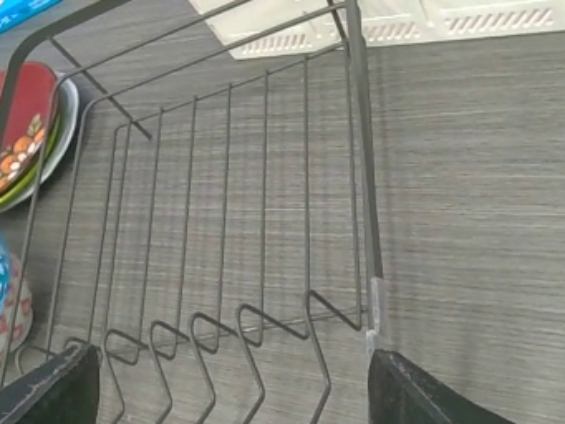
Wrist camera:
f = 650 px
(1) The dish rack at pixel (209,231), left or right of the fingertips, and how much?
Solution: Left: 2.1 cm
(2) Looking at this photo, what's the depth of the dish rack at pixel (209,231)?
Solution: 45.3 cm
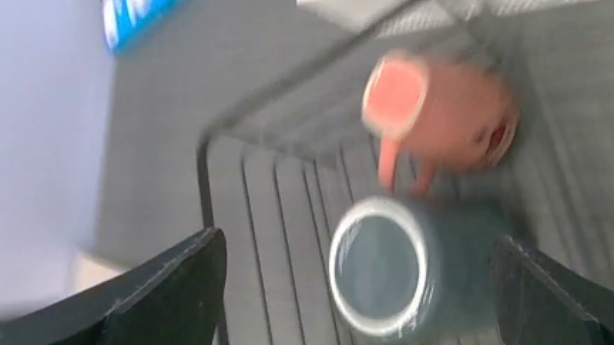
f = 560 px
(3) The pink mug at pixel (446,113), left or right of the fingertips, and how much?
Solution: Right: 4.7 cm
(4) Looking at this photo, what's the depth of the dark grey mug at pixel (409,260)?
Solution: 29.4 cm
